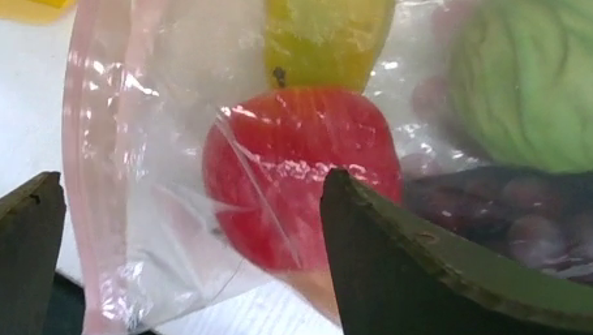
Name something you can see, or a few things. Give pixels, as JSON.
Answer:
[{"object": "zip-top bag", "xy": [164, 99]}]

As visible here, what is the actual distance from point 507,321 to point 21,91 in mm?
292

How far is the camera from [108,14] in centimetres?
17.4

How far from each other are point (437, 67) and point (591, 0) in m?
0.096

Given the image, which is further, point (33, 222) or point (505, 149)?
point (505, 149)

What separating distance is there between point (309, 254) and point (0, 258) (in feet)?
0.392

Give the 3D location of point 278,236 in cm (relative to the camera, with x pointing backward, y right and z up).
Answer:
(-20.0, -0.7, -2.4)

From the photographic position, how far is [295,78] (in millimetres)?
214

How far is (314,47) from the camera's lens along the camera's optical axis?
0.214 m

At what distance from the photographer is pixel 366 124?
0.684 feet

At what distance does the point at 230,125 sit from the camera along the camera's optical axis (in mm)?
198

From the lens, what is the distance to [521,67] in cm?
21.3

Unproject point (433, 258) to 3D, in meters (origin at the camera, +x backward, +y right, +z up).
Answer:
(-0.095, 0.021, -0.014)

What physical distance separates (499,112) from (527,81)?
0.016m

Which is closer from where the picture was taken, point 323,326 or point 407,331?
point 407,331

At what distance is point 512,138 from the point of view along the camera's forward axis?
0.737ft

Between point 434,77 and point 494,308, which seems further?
point 434,77

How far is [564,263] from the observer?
21.7 cm
